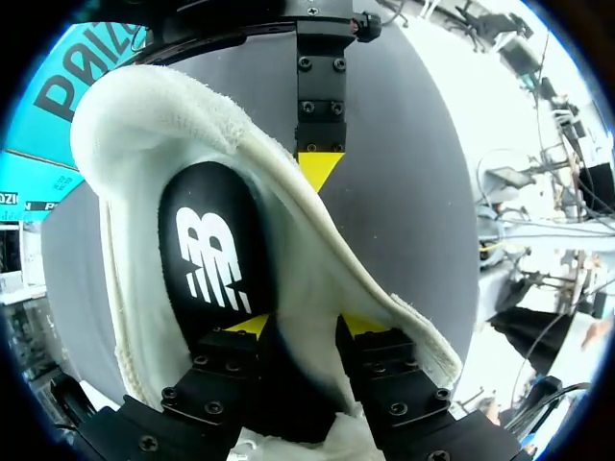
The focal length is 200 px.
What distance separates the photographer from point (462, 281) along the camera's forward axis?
0.139 metres

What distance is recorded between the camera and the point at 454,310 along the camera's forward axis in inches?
5.45

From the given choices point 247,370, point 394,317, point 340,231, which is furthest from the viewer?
point 340,231

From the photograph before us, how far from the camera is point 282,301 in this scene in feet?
0.368

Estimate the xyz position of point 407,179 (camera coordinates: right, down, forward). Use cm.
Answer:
(7.5, -4.2, 13.5)

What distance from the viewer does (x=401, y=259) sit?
135 mm

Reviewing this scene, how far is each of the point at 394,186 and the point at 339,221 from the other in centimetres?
4.9

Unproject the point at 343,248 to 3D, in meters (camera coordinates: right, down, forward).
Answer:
(0.015, 0.005, 0.083)

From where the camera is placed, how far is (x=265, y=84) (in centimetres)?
13.0

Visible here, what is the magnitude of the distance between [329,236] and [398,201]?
8.3cm

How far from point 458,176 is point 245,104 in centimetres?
19.0

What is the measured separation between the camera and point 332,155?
7.9cm

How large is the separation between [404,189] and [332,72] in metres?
0.100

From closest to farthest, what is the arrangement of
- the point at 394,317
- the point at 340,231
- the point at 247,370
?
the point at 247,370
the point at 394,317
the point at 340,231

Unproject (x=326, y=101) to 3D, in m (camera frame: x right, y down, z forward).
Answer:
(0.007, -0.054, 0.069)

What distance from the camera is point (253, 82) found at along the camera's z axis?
130mm

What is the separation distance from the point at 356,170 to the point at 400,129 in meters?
0.058

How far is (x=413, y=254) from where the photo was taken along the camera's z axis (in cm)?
13.6

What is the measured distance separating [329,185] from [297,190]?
2.62 inches

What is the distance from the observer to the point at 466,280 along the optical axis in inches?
5.47

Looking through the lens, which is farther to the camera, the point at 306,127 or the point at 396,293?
the point at 396,293
